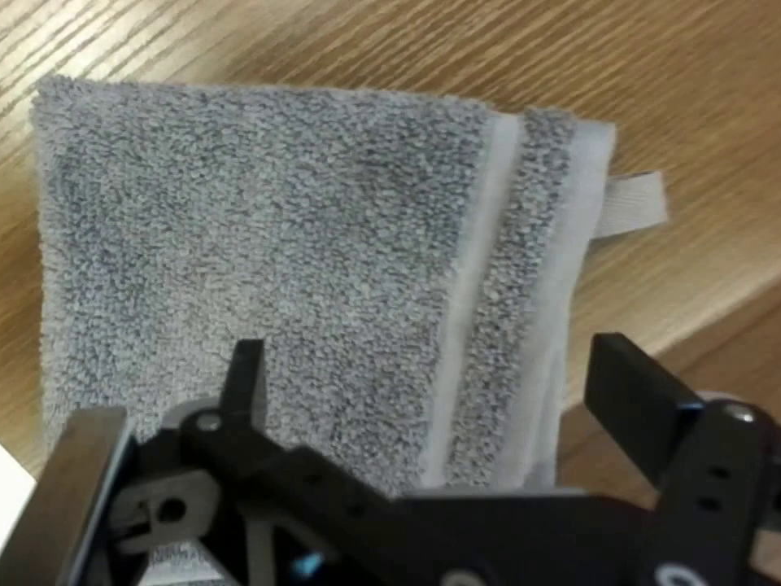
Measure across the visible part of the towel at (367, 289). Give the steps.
Actual size ≈ 18.5 cm
Edge pixels: (42, 250), (567, 314)
Apparent size = √((567 − 42)² + (314 − 250)²) = 529 px
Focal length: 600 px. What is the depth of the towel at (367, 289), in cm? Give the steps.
Depth = focal length × actual size / apparent size = 600 × 18.5 / 529 = 21.0 cm
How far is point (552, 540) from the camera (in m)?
0.086
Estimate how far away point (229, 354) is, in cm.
21.1
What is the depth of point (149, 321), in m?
0.212
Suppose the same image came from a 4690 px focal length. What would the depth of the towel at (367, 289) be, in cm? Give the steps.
Depth = focal length × actual size / apparent size = 4690 × 18.5 / 529 = 164.0 cm
